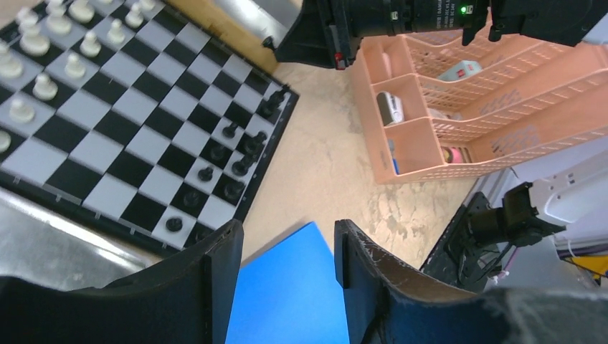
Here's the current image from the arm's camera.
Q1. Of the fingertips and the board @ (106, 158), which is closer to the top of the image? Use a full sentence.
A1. The board @ (106, 158) is closer to the top edge than the fingertips.

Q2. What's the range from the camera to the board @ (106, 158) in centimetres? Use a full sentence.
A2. The board @ (106, 158) is at a depth of 29.2 cm.

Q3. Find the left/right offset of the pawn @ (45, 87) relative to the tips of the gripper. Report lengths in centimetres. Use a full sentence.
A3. The left/right gap between the gripper fingers and the pawn @ (45, 87) measures 23.2 cm to the left.

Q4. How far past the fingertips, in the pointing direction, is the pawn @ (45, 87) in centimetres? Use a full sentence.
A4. The along-axis distance from the fingertips to the pawn @ (45, 87) works out to 16.5 cm.

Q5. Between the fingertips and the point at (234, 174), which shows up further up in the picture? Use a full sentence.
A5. In the picture, the point at (234, 174) appears further up.

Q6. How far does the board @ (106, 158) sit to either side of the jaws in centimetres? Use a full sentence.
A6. The lateral offset of the board @ (106, 158) from the gripper fingertips is 18.5 cm to the left.

